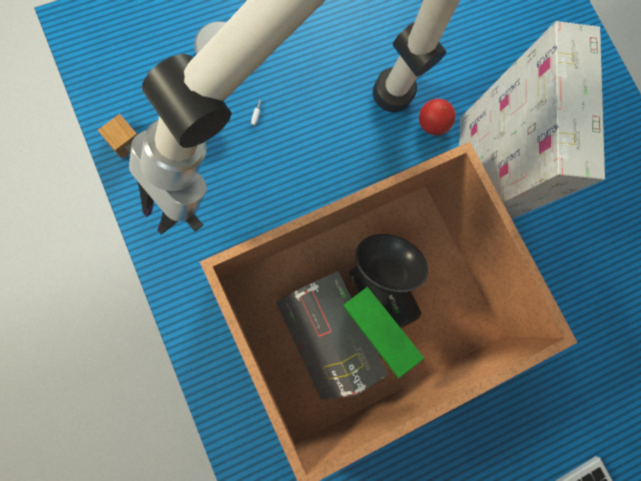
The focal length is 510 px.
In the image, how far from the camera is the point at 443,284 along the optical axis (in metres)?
0.843

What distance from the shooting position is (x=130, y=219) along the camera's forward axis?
0.796 meters

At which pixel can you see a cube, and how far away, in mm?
(117,135), 774 mm

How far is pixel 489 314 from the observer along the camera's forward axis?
0.845 metres

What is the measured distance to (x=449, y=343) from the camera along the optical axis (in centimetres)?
82.8

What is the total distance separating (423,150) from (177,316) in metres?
0.494

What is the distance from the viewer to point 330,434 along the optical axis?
0.732 meters

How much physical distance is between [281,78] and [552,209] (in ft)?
1.699

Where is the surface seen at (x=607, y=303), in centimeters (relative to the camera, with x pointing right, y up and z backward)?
(48.1, -10.5, -88.0)

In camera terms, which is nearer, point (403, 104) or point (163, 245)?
point (163, 245)

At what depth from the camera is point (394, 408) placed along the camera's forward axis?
0.714 meters

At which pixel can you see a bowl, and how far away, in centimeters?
[391,263], 75.5 centimeters

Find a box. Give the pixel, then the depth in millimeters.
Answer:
[543,120], 632 millimeters

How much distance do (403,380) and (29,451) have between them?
1080mm

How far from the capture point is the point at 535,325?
734 millimetres

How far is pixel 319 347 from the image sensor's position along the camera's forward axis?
0.719 meters

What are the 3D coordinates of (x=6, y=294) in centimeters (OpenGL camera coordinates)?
(-86.9, -14.9, -136.0)

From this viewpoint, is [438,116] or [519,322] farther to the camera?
[438,116]

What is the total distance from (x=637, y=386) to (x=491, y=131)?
490 millimetres

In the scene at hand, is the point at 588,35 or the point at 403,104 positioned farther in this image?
the point at 403,104
